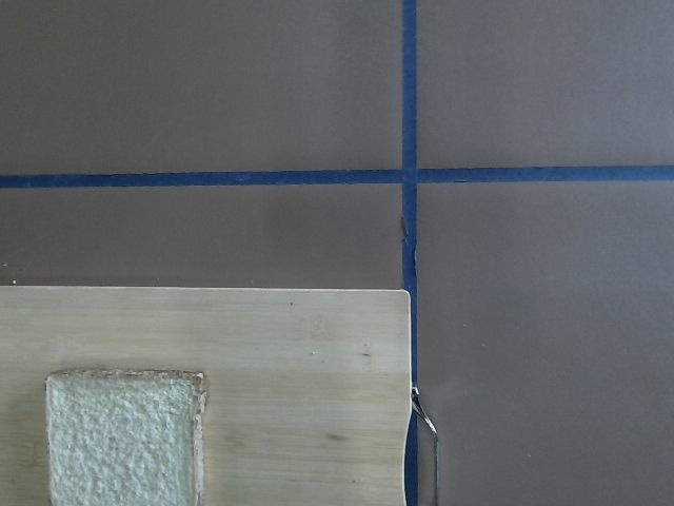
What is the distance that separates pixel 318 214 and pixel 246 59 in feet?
0.425

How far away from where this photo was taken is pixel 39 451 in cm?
34.6

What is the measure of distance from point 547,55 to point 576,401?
0.243 meters

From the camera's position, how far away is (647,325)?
332 mm

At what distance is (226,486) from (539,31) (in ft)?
1.277

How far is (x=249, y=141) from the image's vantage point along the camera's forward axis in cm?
36.2

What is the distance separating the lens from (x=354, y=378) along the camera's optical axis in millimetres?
332

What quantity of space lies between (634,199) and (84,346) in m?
0.401

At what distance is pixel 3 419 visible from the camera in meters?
0.349

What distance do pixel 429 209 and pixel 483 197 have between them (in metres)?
0.039

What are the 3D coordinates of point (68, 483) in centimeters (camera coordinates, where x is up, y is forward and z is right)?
(-16.3, 34.1, -19.0)

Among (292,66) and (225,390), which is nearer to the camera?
(225,390)

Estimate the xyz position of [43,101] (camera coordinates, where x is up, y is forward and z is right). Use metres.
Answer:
(0.116, 0.378, -0.229)

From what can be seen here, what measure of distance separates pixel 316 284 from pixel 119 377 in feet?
0.498

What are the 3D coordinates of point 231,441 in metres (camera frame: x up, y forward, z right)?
(-0.131, 0.337, -0.074)

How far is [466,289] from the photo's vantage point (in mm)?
343

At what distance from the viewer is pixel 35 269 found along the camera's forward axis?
1.213 ft

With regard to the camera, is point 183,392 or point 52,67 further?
point 52,67

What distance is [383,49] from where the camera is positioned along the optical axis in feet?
1.172

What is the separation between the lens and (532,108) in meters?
0.345
